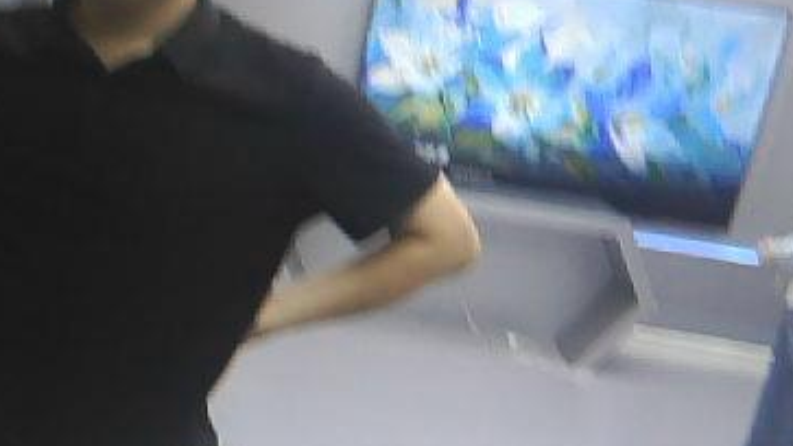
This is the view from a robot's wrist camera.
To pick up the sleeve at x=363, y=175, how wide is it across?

Around 91 mm

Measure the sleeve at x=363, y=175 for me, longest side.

Around 128 mm

